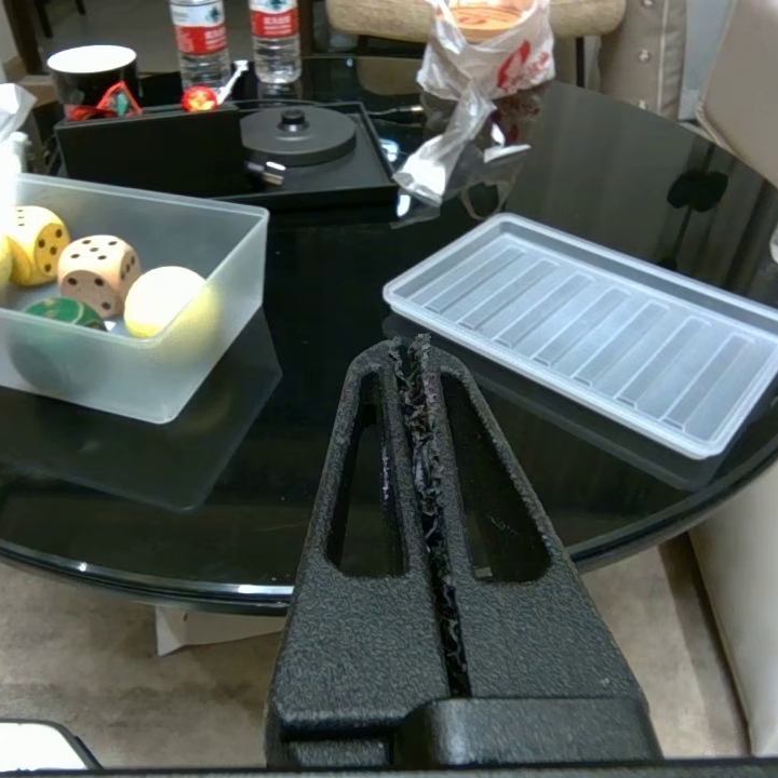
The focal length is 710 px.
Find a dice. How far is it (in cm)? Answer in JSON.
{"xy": [40, 239], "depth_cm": 55.9}
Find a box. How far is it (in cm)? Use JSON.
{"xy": [122, 374], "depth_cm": 43.9}
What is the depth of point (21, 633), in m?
0.80
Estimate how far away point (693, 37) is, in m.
1.50
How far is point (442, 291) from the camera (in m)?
0.57
